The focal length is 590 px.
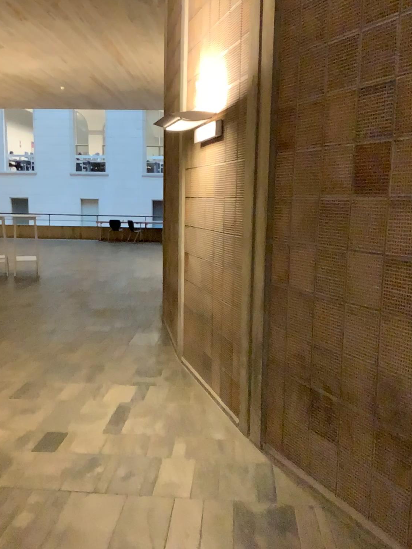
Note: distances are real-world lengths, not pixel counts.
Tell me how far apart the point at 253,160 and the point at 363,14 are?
1205 millimetres

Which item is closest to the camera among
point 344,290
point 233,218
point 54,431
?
point 344,290

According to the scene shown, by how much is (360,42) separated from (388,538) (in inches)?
87.6

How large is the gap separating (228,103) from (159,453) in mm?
2332

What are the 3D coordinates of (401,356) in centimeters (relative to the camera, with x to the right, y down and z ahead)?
(83, 35, 253)

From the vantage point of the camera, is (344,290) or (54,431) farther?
(54,431)

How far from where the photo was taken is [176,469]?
11.1ft

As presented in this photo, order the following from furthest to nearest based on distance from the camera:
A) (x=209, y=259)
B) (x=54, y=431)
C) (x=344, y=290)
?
(x=209, y=259)
(x=54, y=431)
(x=344, y=290)

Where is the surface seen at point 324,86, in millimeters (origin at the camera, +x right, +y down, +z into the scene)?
(593, -939, 2977)

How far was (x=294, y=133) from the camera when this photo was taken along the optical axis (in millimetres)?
3255

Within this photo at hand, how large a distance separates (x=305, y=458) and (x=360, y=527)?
525 mm

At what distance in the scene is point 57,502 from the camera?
2.95 metres

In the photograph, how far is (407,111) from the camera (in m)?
2.46

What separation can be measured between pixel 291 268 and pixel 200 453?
50.2 inches

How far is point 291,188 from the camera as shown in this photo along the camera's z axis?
3297 mm

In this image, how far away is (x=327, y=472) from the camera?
305cm

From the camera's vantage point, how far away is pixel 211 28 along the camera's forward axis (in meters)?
4.05

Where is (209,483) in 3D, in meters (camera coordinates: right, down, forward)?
(0.02, 1.15, 3.23)

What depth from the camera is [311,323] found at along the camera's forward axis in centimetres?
315

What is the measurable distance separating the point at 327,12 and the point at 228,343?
2.22 m

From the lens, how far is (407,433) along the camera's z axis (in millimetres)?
2516

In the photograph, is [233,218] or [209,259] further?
[209,259]

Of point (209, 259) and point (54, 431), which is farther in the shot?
point (209, 259)
